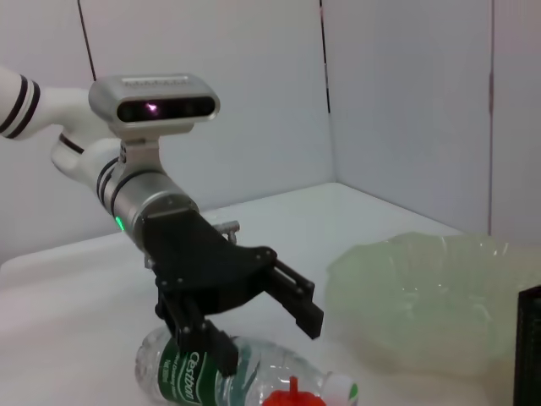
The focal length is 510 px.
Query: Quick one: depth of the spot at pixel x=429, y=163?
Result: 28.7 inches from the camera.
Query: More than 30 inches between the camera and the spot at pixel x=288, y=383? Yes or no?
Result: No
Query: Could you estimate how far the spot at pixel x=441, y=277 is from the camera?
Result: 21.4 inches.
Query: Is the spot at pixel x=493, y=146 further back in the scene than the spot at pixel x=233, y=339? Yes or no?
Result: Yes
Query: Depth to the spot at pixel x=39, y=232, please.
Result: 32.8 inches, roughly.
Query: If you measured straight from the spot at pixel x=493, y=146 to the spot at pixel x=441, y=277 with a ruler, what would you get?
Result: Roughly 7.2 inches in a straight line.
